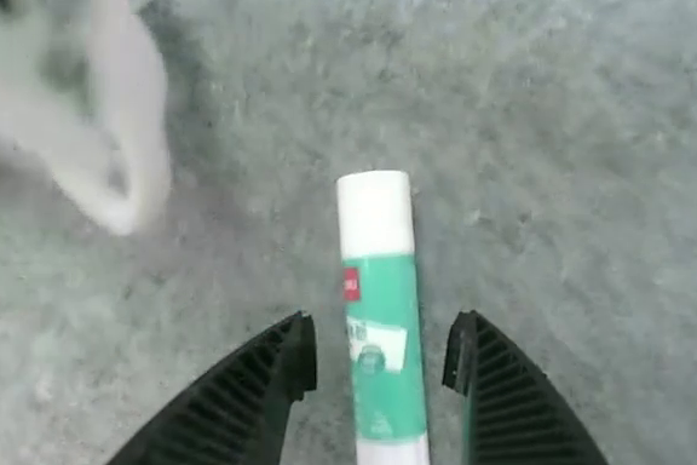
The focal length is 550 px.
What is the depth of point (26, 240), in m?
0.187
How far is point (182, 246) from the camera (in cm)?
17.4
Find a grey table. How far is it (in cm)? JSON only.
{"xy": [604, 121], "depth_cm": 14.8}
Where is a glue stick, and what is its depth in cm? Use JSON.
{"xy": [379, 256], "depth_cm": 14.5}
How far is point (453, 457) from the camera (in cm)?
15.6
